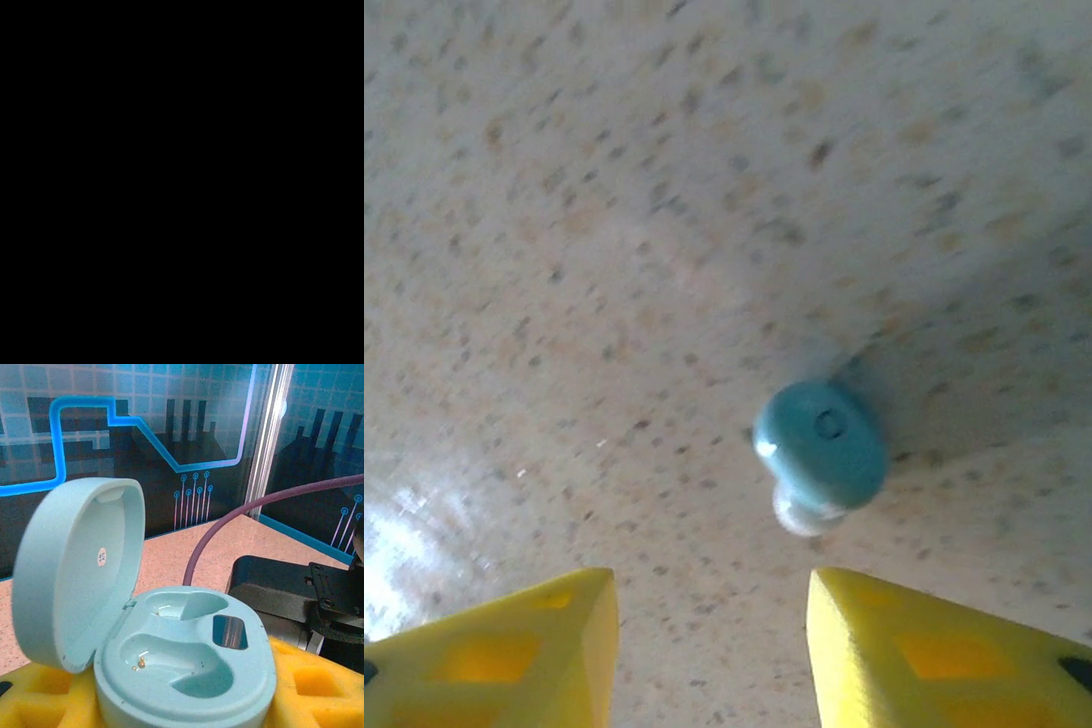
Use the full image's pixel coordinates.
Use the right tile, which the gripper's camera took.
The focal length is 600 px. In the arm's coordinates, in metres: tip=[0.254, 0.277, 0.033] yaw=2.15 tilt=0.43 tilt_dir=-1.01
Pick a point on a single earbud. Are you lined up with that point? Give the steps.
Single earbud: at (822, 450)
Where the gripper would land: (764, 508)
Offset right in the image ≈ 0.012 m
Offset up in the image ≈ 0.022 m
Image right, in the arm's axes = (cos(yaw), sin(yaw)) = (cos(2.15), sin(2.15)) = (-0.547, 0.837)
Image up, in the arm's axes = (-sin(yaw), cos(yaw)) = (-0.837, -0.547)
Move = offset right × image right + offset up × image up = 0.012 × (-0.547, 0.837) + 0.022 × (-0.837, -0.547) = (-0.025, -0.002) m
Goal = tip + move = (0.254, 0.277) + (-0.025, -0.002) = (0.229, 0.275) m
Length of the move = √((-0.025)² + (-0.002)²) = 0.025 m
Lined up (within 0.02 m)? 0.025 ≥ 0.02, so no
